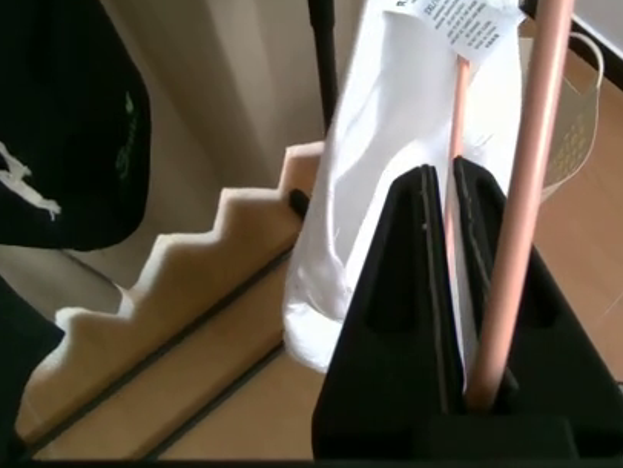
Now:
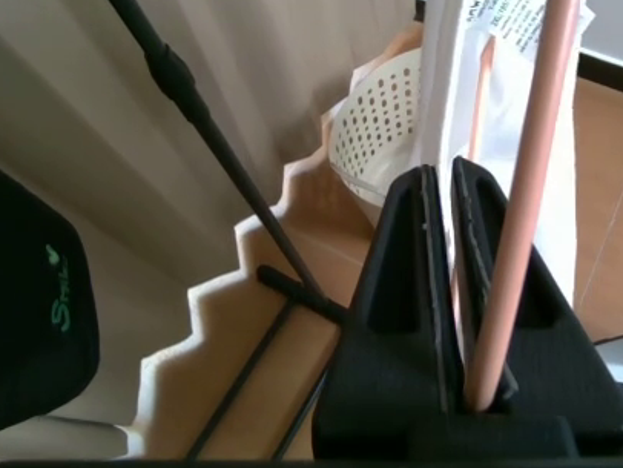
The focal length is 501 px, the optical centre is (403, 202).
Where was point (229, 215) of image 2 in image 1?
[289, 136]
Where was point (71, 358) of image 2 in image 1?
[124, 207]
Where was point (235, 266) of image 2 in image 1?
[274, 184]
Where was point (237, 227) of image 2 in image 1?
[289, 149]
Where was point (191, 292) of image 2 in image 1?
[224, 191]
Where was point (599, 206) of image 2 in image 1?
out of view
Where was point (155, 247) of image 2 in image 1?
[212, 136]
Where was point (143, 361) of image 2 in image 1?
[159, 236]
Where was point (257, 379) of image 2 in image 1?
[257, 293]
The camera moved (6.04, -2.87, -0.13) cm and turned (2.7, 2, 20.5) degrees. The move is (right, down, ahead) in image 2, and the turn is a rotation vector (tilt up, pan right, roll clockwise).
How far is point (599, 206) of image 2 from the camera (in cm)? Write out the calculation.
Same point in image 1: out of view, so can't triangulate
Depth ≈ 125.5 cm
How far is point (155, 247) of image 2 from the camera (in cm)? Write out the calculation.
Same point in image 1: (212, 136)
Lens distortion: small
Without the rotation = (212, 136) rotated by (-2.7, -2, -20.5) degrees = (185, 234)
Shift in x = 185 - 155 = 30 px
Pixels from centre = 185 - 403 = -218 px
Depth = (focal length · move right - pixels from centre · move ahead) / shift = (501 · 6.04 - (-218) · (-0.13)) / 30 = (3026.04 - 28.34) / 30 = 2997.7 / 30 = 99.9 cm
